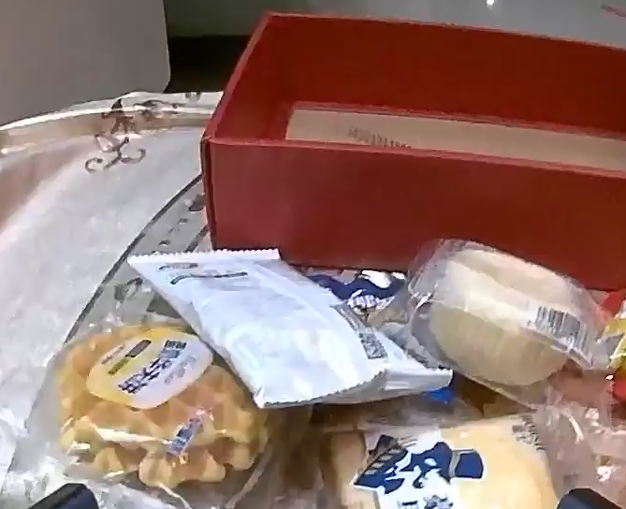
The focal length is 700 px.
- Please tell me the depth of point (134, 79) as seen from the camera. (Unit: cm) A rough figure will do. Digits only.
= 75
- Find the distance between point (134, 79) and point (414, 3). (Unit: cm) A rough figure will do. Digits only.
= 93
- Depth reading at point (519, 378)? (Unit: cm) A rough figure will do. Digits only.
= 25
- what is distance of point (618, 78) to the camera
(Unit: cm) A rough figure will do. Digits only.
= 44
